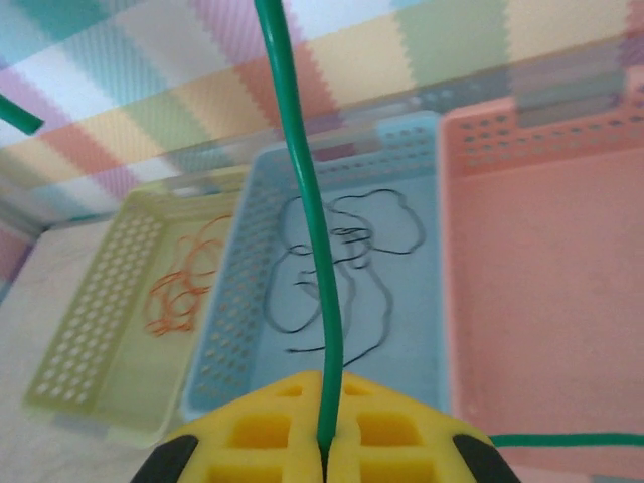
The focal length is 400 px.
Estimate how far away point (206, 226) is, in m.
0.545
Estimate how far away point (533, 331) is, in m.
0.314
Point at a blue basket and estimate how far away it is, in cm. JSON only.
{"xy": [243, 356], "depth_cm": 38.8}
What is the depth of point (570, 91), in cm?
32.4
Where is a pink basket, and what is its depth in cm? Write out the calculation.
Position in the image: (544, 200)
Edge pixels: (542, 126), (542, 432)
Size in the image = 432 − 126 = 306 px
Actual size ≈ 25.6 cm
Depth = focal length × actual size ÷ size in the image = 400 × 25.6 ÷ 306 = 33.5 cm
